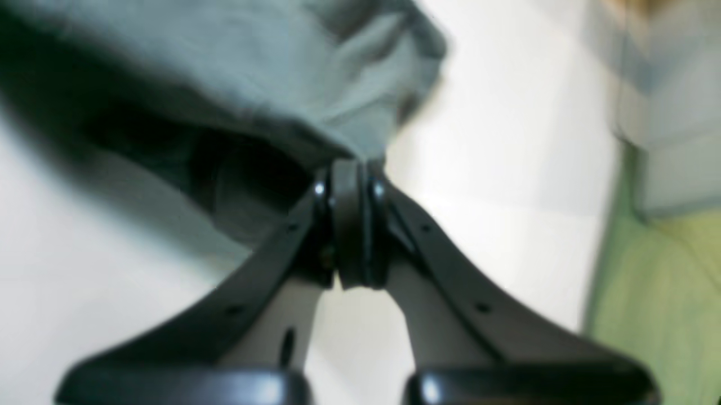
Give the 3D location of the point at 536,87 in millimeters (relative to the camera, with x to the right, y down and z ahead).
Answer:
(214, -141, 376)

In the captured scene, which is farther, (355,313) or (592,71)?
(592,71)

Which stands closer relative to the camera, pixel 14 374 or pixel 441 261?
pixel 441 261

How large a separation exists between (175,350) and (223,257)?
0.185 meters

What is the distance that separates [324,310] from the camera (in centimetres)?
23.8

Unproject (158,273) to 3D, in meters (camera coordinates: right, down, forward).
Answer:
(-0.134, 0.046, 0.203)

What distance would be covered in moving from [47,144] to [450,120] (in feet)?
1.054

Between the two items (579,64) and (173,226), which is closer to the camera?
(173,226)

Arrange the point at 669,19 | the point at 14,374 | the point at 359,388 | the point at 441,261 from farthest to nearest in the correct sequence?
1. the point at 669,19
2. the point at 359,388
3. the point at 14,374
4. the point at 441,261

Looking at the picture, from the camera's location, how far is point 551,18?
416 mm

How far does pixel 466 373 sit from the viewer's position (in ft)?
0.125

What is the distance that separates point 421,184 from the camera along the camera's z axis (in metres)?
0.290

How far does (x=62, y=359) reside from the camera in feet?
0.582

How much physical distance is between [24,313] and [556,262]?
433mm

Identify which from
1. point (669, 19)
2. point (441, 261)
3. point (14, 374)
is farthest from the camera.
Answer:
point (669, 19)

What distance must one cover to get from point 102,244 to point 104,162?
0.054m

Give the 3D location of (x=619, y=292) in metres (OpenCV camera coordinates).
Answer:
(0.294, 0.102, 0.348)

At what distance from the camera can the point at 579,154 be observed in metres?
0.379

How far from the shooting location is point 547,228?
13.17 inches

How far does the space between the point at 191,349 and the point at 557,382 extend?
51 mm

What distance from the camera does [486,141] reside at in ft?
1.083

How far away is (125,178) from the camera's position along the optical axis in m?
0.207

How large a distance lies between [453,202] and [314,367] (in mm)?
188
